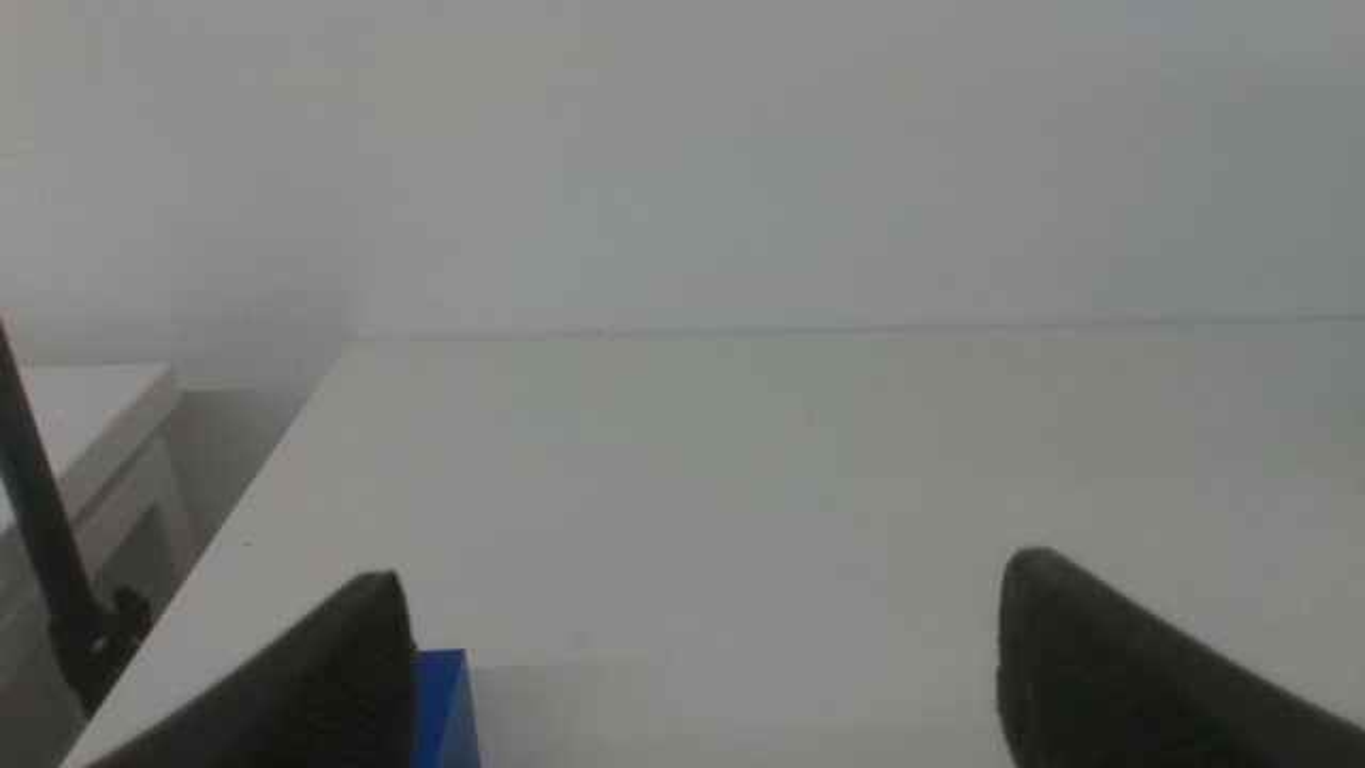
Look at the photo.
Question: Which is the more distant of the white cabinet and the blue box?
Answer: the white cabinet

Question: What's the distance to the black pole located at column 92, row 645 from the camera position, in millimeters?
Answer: about 448 mm

